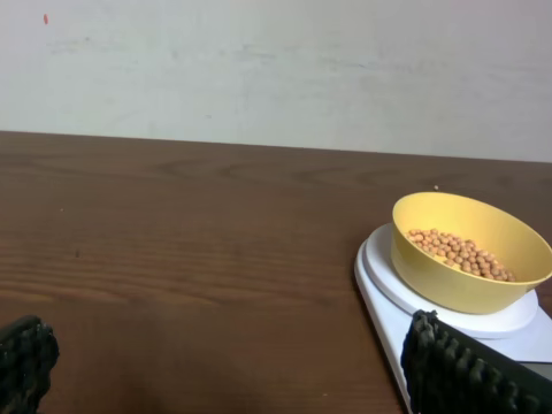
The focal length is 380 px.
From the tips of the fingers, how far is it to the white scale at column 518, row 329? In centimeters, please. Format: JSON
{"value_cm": 29.4}
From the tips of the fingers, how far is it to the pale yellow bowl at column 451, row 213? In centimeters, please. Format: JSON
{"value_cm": 32.6}
